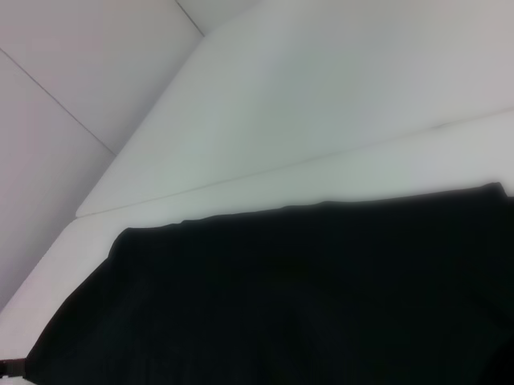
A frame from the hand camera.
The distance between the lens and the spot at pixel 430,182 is 382 mm.
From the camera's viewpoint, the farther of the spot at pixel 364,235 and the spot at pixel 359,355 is the spot at pixel 364,235.
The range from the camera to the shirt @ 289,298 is 382 mm.
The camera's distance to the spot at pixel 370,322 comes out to 318 mm.
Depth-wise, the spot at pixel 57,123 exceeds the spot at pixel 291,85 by 279 mm.
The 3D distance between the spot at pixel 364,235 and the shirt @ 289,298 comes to 77 mm.
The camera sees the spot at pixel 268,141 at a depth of 607 mm.
